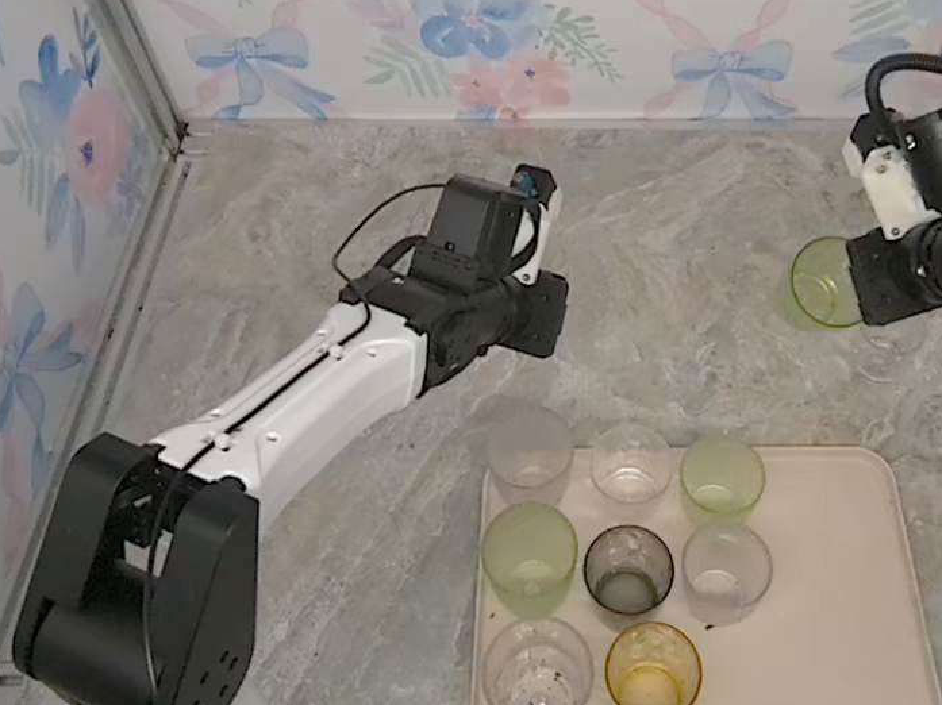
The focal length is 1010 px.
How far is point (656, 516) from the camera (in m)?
0.910
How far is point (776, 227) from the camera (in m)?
1.155
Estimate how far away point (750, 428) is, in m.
0.988
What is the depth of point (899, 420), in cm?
99.5
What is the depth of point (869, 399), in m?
1.012
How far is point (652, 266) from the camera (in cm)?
111.6
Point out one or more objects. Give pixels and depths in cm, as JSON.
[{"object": "grey smoked plastic cup", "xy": [629, 569], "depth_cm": 87.8}]
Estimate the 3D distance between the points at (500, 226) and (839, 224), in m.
0.560
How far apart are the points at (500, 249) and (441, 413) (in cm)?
32.9
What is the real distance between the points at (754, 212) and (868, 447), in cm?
31.4
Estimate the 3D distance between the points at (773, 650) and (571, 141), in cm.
63.4
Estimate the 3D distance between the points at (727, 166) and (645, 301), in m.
0.230
